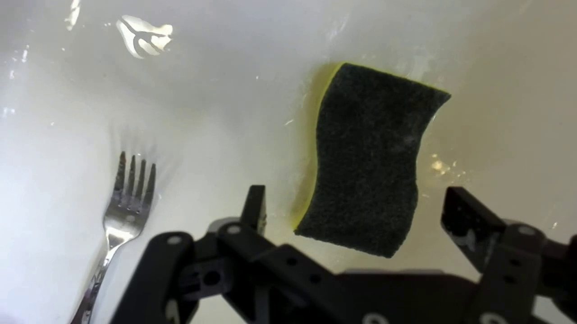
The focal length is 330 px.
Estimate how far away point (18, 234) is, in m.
0.229
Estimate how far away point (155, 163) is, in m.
0.222
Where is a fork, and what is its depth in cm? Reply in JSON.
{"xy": [127, 213], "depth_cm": 22.7}
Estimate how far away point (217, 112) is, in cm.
21.6
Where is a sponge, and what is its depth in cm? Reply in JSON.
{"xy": [379, 107], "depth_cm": 20.6}
